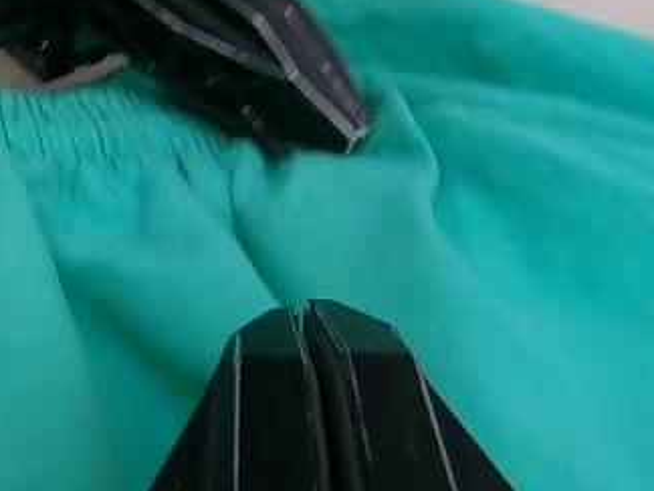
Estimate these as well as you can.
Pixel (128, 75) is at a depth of 7 inches.
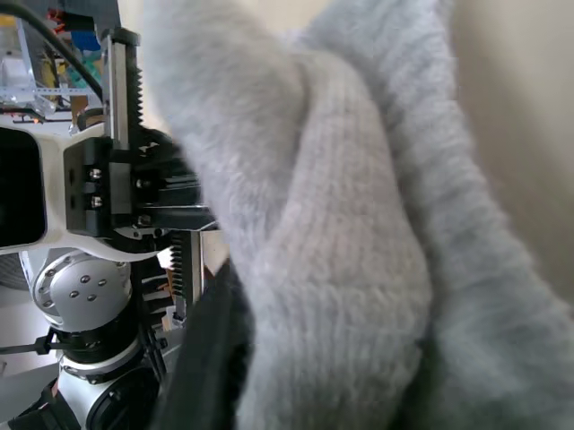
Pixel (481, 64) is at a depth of 3 inches.
